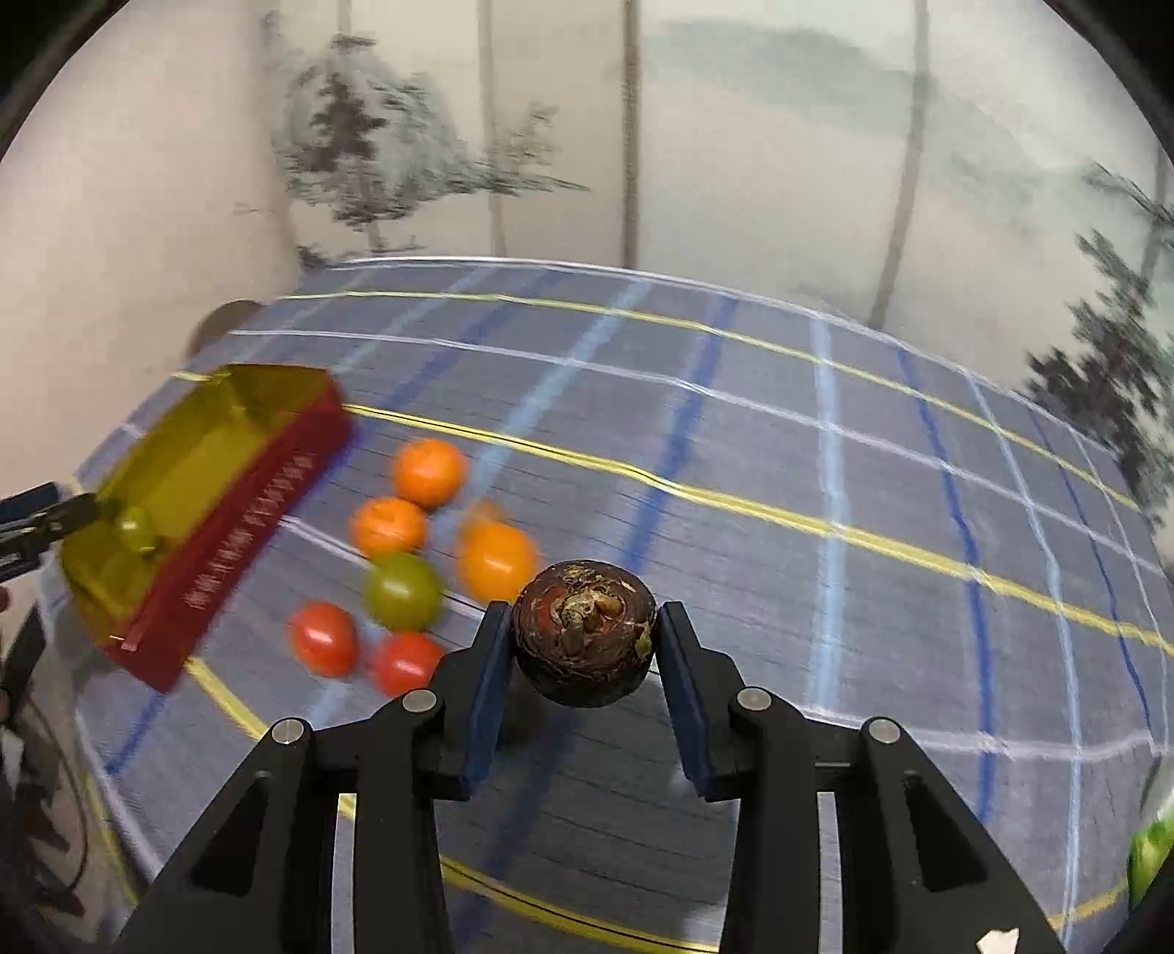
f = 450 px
### If the arm must grab whichever item is horizontally nearer the right edge of the image, which does it take, the green tomato @ [403, 590] or the dark brown round fruit @ [583, 644]?
a: the green tomato b: the dark brown round fruit
b

### Which way, left or right in the image, would the dark brown round fruit @ [583, 644] be shoved if the green tomato @ [403, 590] were pushed straight into it?
a: left b: right
b

